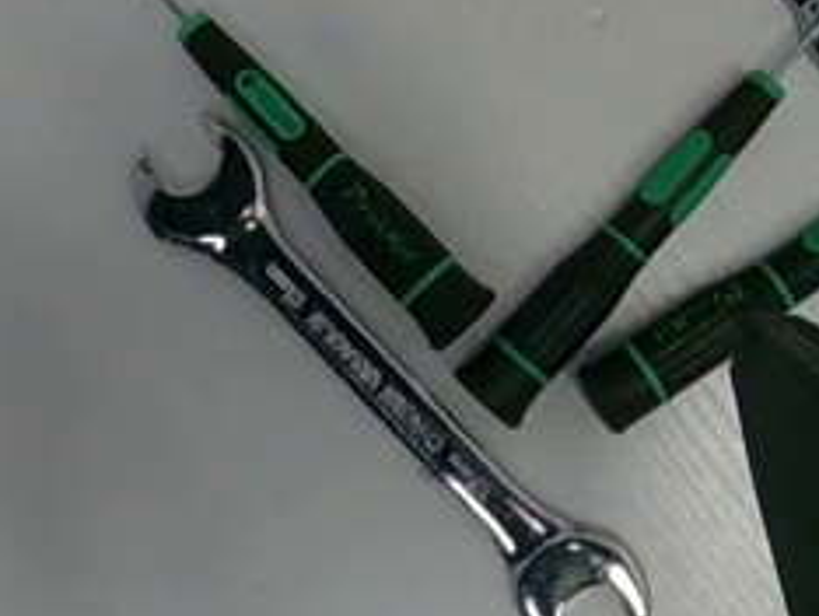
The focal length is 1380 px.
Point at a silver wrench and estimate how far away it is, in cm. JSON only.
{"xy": [558, 554], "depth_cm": 30.7}
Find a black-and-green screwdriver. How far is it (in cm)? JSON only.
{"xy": [698, 334], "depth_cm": 30.2}
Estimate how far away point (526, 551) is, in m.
0.309
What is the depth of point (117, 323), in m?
0.329
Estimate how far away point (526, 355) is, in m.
0.305
